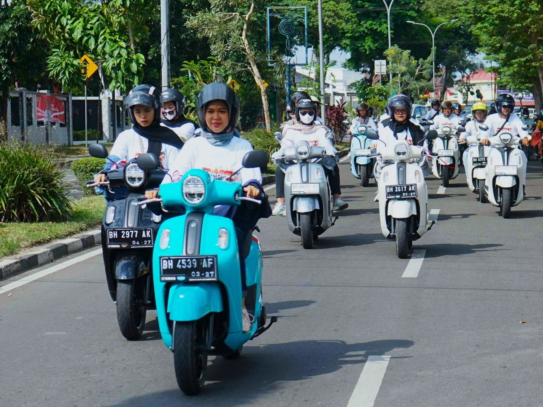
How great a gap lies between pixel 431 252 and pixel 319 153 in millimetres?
1847

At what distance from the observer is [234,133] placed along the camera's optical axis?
519 centimetres

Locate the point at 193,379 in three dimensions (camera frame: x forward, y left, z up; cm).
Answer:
(440, 41, -93)

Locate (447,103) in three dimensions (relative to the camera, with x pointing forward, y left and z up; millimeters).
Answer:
(19264, -4098, 2336)

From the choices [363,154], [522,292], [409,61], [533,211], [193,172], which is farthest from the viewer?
[409,61]

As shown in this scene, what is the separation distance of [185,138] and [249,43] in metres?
28.2

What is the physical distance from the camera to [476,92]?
74.5 m

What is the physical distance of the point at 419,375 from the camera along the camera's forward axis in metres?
4.82

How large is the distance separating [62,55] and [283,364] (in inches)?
579

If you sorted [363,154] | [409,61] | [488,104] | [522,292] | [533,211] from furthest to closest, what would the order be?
[409,61]
[488,104]
[363,154]
[533,211]
[522,292]

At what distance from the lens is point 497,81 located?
60.6 metres

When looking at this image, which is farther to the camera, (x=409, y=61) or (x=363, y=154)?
(x=409, y=61)

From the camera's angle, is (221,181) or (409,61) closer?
(221,181)

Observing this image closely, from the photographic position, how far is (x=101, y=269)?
8.81 m

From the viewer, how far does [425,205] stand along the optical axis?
9061mm

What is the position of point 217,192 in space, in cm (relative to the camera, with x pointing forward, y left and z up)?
(451, 29, 6)

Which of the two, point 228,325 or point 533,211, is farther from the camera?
point 533,211

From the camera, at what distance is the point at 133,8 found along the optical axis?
16.7 meters

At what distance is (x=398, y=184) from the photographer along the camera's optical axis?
902 centimetres

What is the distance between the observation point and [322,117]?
108ft

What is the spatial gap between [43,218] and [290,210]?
347 cm

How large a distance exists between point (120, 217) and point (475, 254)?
4794mm

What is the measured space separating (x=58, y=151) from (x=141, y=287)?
781 centimetres
